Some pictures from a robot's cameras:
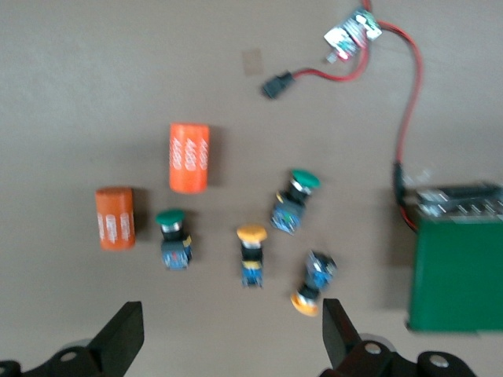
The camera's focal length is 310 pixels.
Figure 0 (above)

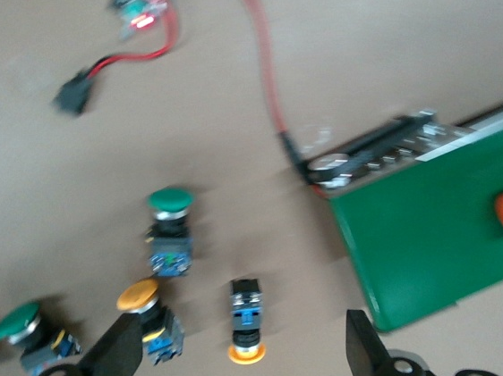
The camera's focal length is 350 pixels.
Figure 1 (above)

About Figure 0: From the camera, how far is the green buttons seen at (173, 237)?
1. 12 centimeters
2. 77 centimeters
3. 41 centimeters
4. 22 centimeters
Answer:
3
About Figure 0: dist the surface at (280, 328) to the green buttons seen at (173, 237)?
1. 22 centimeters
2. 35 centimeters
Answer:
1
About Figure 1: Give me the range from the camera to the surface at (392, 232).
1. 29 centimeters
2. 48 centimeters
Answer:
1
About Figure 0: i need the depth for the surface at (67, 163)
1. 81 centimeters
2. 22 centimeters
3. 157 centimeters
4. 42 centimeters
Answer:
4
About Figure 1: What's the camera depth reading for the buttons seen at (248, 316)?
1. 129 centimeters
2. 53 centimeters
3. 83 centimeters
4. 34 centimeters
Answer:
4
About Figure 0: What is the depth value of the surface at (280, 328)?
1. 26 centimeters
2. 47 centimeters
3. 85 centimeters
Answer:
2
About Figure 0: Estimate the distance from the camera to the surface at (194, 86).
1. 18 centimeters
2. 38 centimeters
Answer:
2
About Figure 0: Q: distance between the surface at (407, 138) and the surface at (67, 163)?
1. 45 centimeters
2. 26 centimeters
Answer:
1
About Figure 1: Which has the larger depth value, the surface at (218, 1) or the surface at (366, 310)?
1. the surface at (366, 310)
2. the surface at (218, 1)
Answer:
1
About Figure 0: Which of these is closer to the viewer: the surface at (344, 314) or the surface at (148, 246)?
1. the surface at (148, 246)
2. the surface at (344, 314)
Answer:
2
